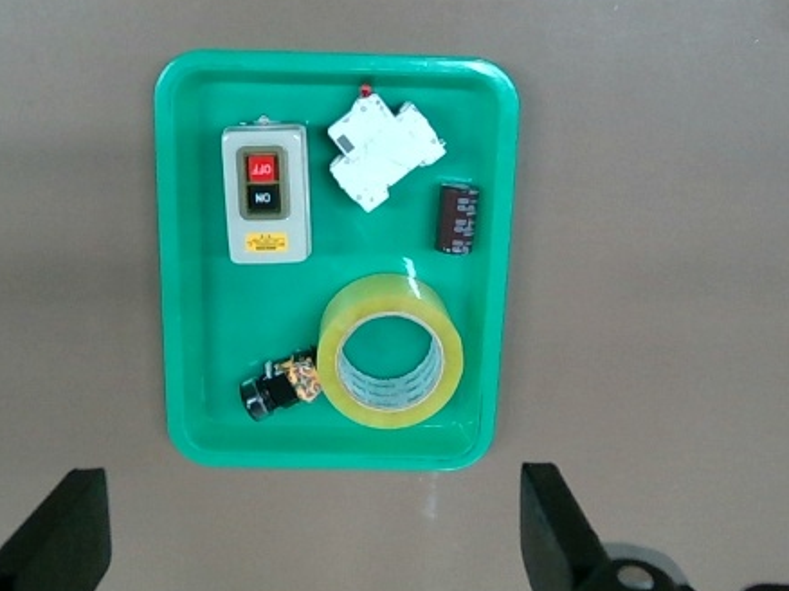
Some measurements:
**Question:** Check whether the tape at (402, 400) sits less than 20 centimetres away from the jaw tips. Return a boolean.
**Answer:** false

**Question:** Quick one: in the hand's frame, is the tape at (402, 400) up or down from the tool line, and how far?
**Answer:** 11.6 centimetres down

